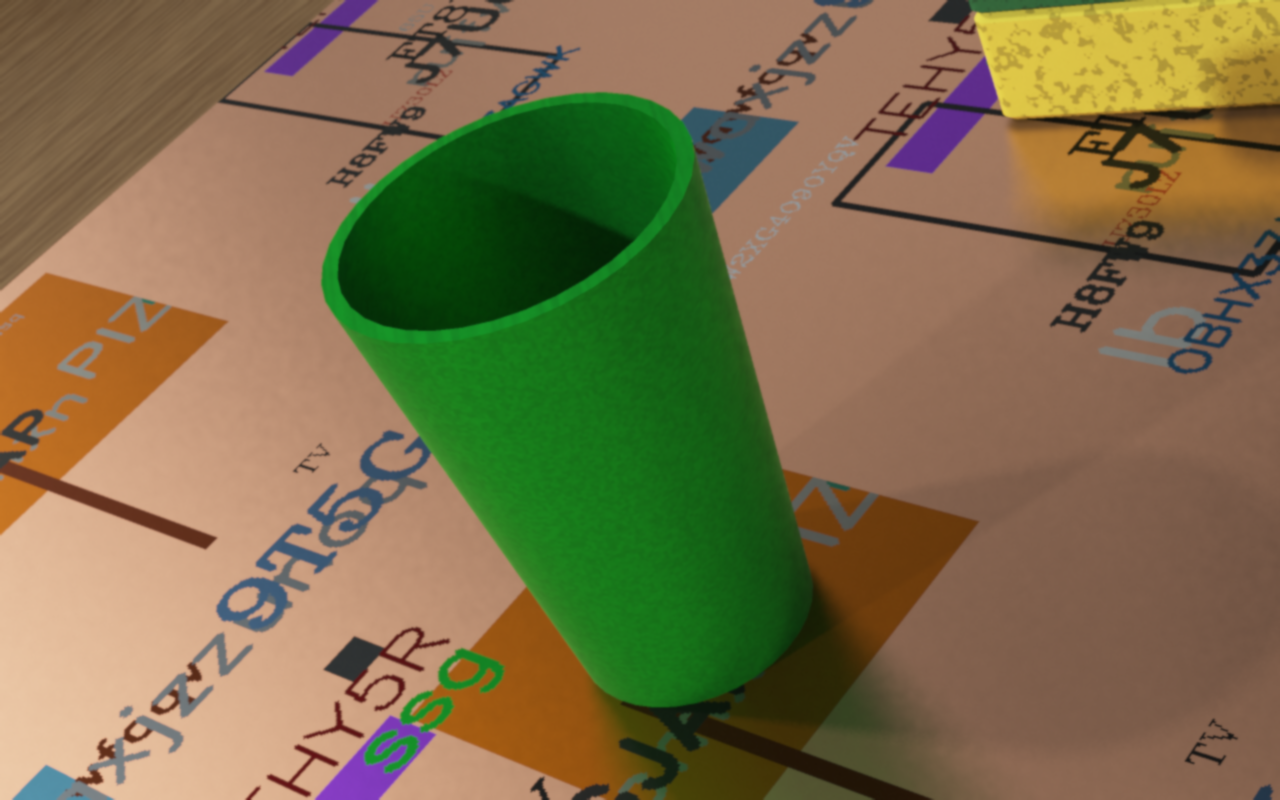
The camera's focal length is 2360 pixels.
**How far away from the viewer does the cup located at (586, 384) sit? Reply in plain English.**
14.8 in from the camera.

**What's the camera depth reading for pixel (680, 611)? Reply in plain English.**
Roughly 16.3 in.

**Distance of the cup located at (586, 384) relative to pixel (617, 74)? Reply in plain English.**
I'd say 10.0 in.

